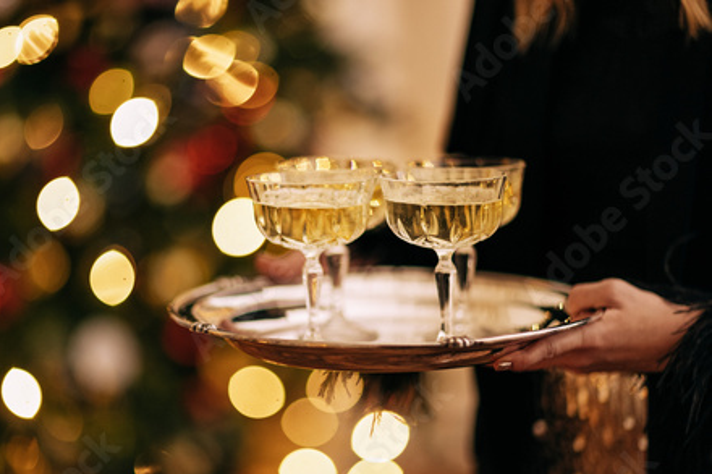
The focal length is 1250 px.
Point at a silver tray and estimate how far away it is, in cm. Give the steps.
Position in the image: (382, 316)
Opposite edges: (175, 319), (589, 319)
Size in the image = 589 - 175 = 414 px
True size: about 36.0 cm
Depth = focal length * true size / size in the image = 1250 * 36.0 / 414 = 108.7 cm
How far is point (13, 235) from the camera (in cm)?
140.7
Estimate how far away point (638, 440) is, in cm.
111.1
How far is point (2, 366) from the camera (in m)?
1.433
